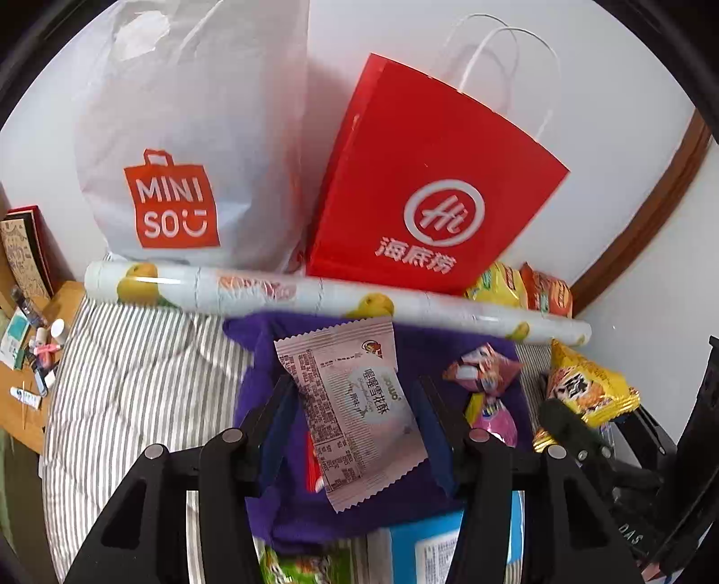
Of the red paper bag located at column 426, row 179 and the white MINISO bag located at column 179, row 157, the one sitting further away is the red paper bag.
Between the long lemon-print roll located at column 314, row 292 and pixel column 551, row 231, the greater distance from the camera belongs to pixel column 551, row 231.
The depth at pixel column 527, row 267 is 492 mm.
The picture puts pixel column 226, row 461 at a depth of 62 mm.
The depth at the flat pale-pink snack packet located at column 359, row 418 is 102 mm.
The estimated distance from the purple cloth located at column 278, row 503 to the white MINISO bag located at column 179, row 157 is 270 mm.
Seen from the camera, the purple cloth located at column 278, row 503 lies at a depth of 169 mm.
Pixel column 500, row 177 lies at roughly 212 mm from the camera.
